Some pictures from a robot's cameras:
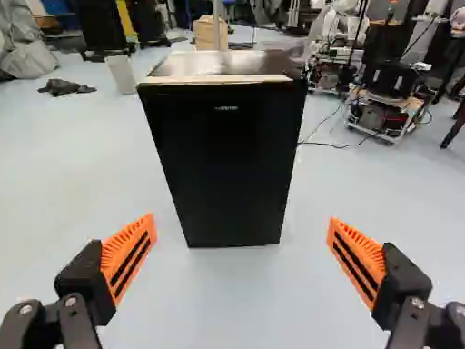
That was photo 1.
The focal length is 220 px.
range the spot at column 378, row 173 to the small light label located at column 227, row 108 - 138 cm
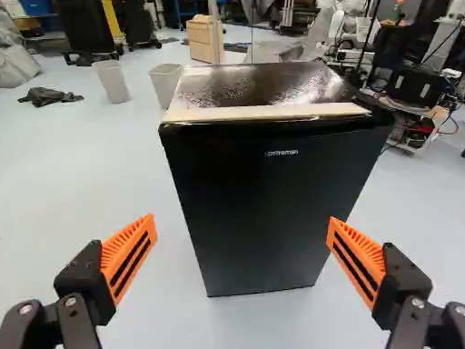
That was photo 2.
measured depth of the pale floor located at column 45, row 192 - 148 cm
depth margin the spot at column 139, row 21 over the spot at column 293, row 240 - 362 cm
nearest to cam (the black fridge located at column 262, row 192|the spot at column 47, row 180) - the black fridge located at column 262, row 192
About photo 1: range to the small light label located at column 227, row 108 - 62 cm
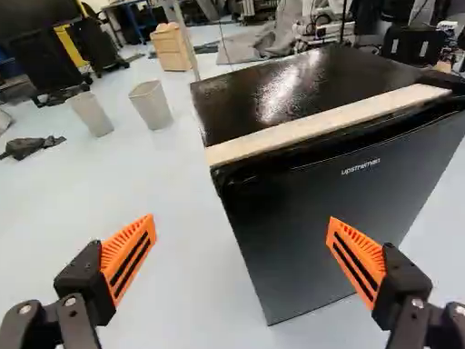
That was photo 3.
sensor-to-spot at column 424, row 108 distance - 33 cm
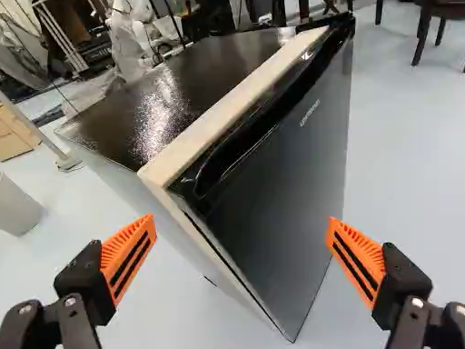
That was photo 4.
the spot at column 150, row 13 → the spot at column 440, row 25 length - 267 cm
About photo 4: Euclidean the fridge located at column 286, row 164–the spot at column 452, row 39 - 262 cm
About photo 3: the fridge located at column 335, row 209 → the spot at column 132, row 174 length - 169 cm
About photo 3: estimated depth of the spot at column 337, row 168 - 34 cm
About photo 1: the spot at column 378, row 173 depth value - 148 cm
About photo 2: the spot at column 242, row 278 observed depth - 82 cm
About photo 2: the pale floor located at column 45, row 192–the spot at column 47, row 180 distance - 13 cm
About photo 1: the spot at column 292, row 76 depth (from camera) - 62 cm
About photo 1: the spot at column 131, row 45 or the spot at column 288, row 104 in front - the spot at column 288, row 104
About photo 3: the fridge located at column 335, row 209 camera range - 42 cm
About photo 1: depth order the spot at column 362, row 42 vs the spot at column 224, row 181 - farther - the spot at column 362, row 42
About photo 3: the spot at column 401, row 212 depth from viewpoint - 49 cm
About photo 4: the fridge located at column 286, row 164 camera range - 32 cm
